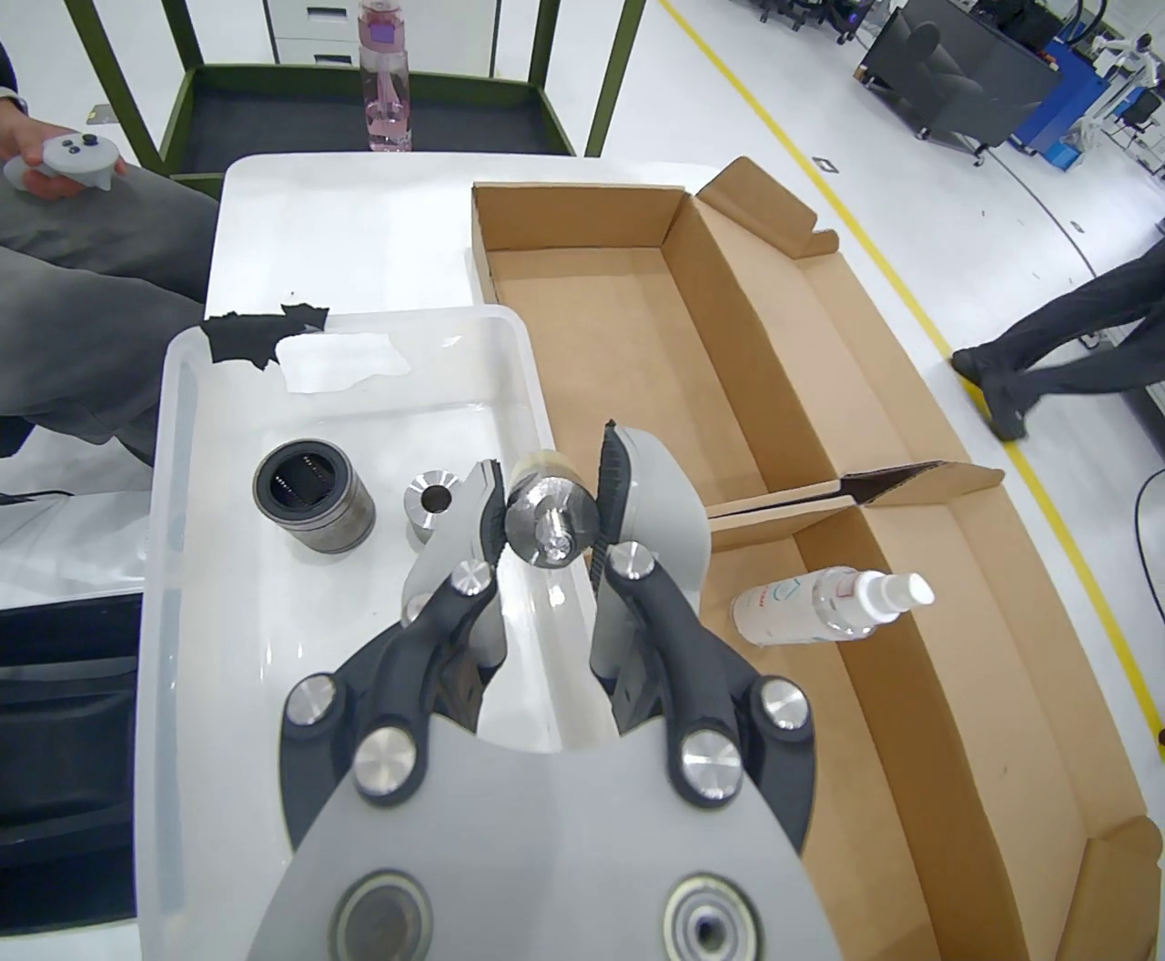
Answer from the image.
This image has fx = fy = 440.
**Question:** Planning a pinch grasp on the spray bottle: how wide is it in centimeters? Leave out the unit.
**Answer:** 4

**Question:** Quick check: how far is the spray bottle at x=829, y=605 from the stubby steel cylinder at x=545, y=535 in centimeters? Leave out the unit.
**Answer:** 20

